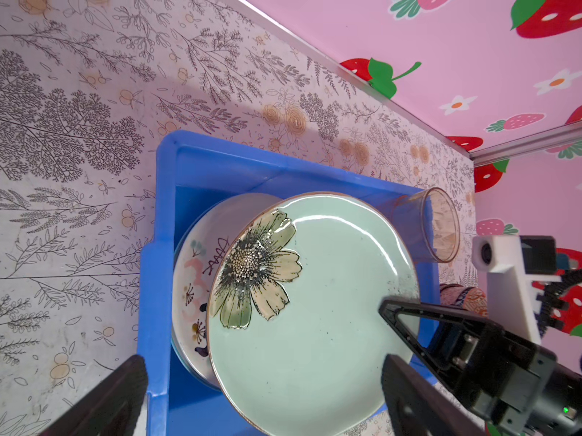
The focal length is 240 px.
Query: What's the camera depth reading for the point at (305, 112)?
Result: 38.5 centimeters
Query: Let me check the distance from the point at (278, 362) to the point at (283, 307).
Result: 4.6 centimeters
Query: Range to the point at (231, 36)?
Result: 32.2 centimeters
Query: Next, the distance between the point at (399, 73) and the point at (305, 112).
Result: 23.5 centimeters
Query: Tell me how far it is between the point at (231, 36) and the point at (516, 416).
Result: 45.1 centimeters
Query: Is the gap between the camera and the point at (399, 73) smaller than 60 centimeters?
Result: yes
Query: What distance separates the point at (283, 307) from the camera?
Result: 21.9 centimeters
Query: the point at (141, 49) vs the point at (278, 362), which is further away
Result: the point at (141, 49)
